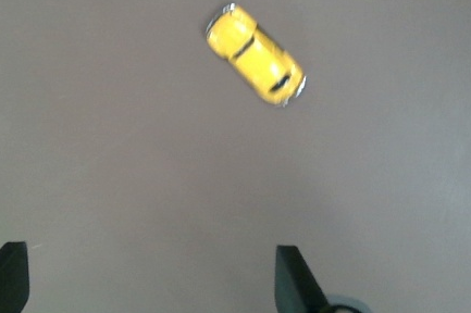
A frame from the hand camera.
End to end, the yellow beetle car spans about 4 inches.
